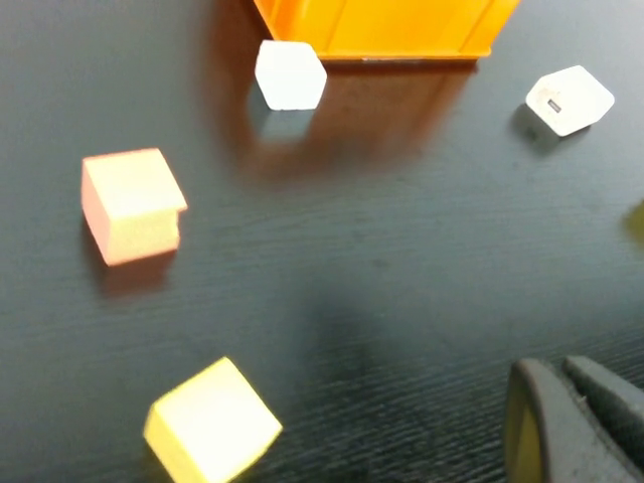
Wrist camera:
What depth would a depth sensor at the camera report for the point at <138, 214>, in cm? 28 centimetres
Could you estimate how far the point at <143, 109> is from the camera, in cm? 37 centimetres
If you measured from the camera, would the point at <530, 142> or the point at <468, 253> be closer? the point at <468, 253>
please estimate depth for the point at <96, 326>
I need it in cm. 28 centimetres
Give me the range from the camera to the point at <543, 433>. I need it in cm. 9 centimetres
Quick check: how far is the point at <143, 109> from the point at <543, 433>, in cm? 34 centimetres
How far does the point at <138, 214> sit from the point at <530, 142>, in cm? 33 centimetres
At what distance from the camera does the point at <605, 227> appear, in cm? 45 centimetres
